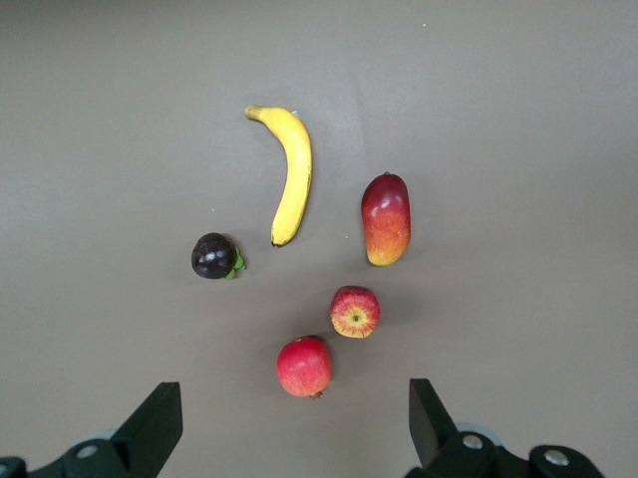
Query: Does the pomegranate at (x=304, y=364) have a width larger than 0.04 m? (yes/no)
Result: yes
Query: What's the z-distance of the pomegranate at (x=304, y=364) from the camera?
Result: 51.3 cm
